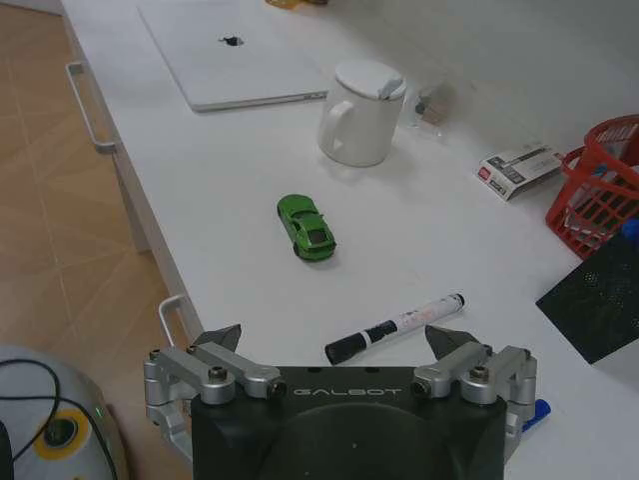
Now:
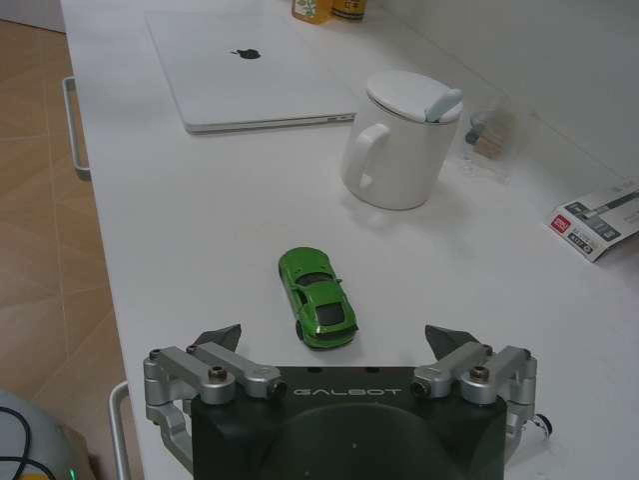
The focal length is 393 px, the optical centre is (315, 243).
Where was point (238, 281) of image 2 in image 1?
[249, 220]
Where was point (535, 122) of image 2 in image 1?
[473, 94]
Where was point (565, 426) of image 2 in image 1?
[475, 302]
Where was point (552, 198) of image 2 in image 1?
[479, 154]
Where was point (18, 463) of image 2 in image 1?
[53, 401]
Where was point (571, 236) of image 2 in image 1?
[492, 182]
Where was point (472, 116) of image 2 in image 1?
[420, 91]
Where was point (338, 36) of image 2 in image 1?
[307, 20]
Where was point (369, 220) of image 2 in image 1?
[341, 175]
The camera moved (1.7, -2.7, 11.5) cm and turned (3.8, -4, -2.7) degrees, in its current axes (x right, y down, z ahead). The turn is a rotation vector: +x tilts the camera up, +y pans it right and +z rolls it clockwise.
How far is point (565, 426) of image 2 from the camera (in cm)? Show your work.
Same point in image 1: (475, 302)
Lens distortion: small
With the camera's turn undone = (475, 302) rotated by (-3.8, 4, 2.7) degrees = (507, 340)
Disparity in y = 340 - 426 = -86 px
Pixels from centre = 340 - 243 = 97 px
Depth = (focal length * move down - pixels from centre * move ahead) / disparity = (393 * (-2.7) - 97 * 11.5) / (-86) = (-1061.1 - 1115.5) / (-86) = -2176.6 / (-86) = 25.3 cm
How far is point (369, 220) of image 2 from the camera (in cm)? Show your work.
Same point in image 1: (341, 175)
Lens distortion: small
With the camera's turn undone = (341, 175) rotated by (-3.8, 4, 2.7) degrees = (371, 203)
Disparity in y = 203 - 220 = -17 px
Pixels from centre = 203 - 243 = -40 px
Depth = (focal length * move down - pixels from centre * move ahead) / disparity = (393 * (-2.7) - (-40) * 11.5) / (-17) = (-1061.1 - (-460)) / (-17) = -601.1 / (-17) = 35.4 cm
